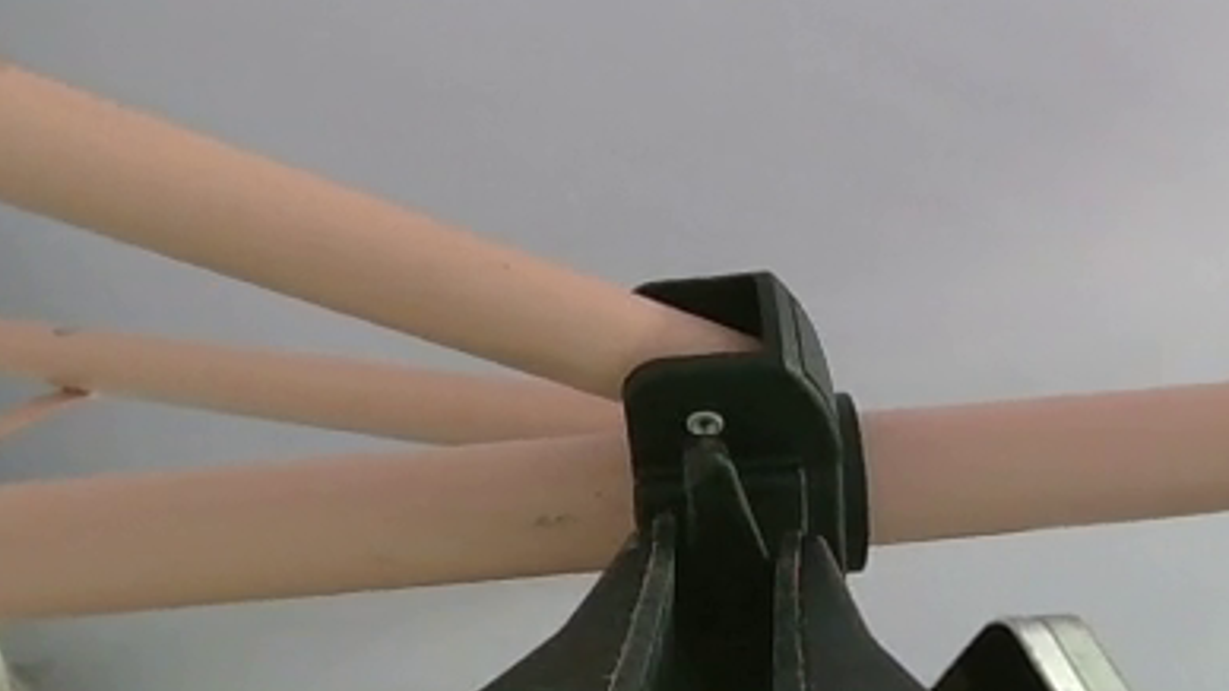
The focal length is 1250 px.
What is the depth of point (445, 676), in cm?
55.7
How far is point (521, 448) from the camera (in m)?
0.166
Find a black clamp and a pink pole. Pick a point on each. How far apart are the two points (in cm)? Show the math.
Black clamp: pixel (745, 445), depth: about 15.4 cm
Pink pole: pixel (977, 470), depth: about 16.9 cm
Difference across the image: about 3.1 cm
Depth difference = 16.9 - 15.4 = 1.5 cm
Total distance = sqrt(difference across the image^2 + depth difference^2) = sqrt(3.1^2 + 1.5^2) = 3.4 cm
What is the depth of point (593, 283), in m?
0.151
